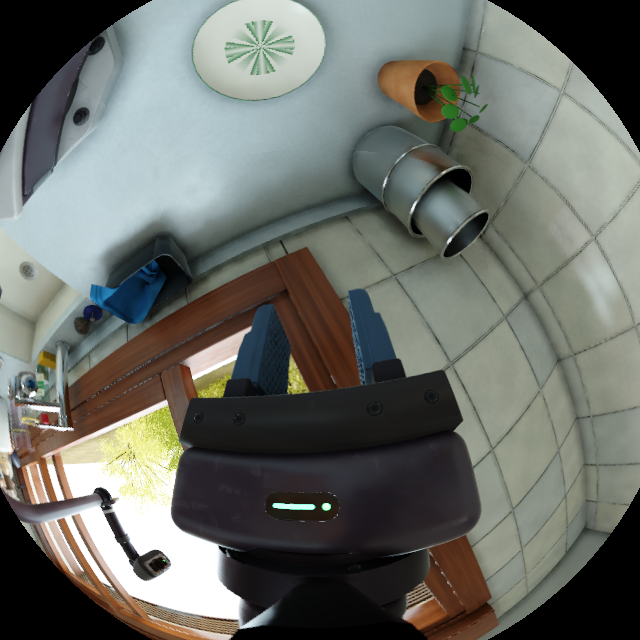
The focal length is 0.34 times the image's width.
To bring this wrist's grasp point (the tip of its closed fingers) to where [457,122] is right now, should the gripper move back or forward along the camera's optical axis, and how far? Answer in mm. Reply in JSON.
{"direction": "forward", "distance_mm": 51}

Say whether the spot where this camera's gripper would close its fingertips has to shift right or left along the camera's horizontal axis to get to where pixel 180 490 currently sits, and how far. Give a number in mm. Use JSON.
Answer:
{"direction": "left", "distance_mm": 42}

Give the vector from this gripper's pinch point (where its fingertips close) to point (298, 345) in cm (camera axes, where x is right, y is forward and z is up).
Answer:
(-3.3, 22.7, -4.2)

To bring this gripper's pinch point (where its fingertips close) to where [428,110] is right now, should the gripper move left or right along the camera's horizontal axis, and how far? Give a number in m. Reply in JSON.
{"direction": "right", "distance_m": 0.200}

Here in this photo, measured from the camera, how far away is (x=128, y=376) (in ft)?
1.116

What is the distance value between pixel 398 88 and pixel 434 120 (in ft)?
0.291

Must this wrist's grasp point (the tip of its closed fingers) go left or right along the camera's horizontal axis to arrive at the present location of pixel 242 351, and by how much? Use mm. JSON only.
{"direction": "left", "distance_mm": 34}

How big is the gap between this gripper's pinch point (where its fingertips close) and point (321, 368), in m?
0.225

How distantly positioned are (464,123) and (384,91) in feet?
0.556

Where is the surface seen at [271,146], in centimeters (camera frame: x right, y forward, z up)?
(-8.6, 29.3, 30.6)

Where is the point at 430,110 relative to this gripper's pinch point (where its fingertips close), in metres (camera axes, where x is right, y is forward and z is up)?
(0.204, 0.096, 0.384)

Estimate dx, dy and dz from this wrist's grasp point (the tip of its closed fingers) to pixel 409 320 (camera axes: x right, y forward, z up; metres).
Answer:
(0.166, 0.245, 0.000)

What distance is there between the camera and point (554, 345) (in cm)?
32.2

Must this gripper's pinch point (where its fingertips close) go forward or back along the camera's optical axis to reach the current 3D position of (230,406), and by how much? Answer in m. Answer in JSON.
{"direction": "back", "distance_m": 0.064}

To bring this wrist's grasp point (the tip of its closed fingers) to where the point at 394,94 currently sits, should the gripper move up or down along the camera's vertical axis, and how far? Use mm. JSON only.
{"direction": "up", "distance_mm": 391}

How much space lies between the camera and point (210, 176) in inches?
11.37

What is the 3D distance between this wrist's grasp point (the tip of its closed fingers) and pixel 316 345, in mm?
220

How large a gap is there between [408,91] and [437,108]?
100mm

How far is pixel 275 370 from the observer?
0.349ft

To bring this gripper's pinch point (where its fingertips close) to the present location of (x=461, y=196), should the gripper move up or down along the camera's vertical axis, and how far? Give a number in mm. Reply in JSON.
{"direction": "up", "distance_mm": 199}
